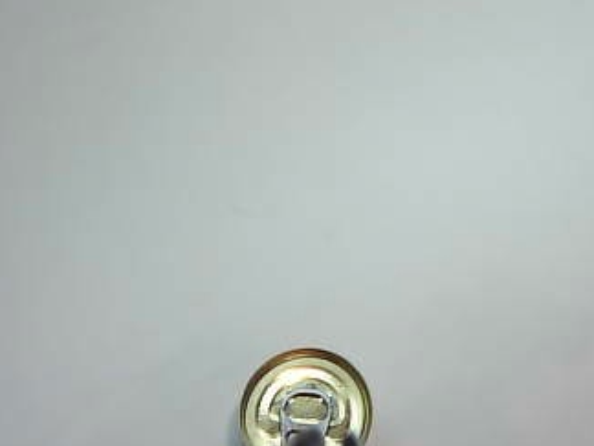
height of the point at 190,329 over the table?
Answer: It's 0.0 centimeters up.
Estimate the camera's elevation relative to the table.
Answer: It's 37.9 centimeters up.
